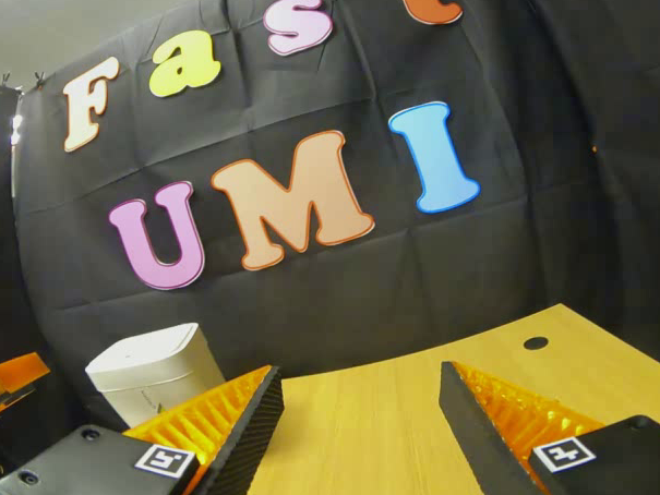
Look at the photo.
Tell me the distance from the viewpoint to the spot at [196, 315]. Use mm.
944 mm
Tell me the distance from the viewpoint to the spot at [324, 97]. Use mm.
893 mm
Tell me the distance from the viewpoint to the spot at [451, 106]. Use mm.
857 mm
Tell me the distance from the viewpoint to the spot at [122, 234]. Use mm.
936 mm
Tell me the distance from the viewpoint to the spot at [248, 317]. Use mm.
934 mm
